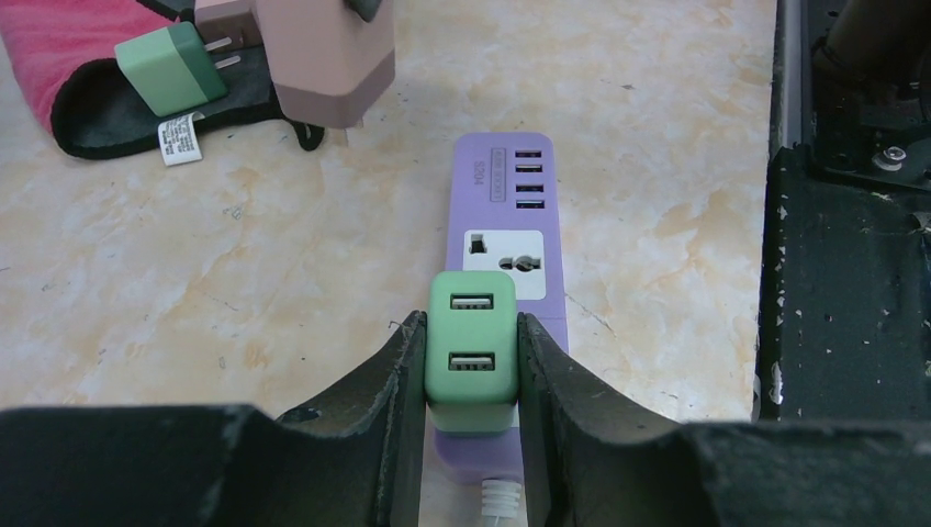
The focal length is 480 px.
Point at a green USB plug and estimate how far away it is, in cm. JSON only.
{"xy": [472, 349], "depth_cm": 12.8}
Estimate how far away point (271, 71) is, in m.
0.140
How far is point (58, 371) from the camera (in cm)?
21.0
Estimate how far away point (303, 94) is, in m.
0.142
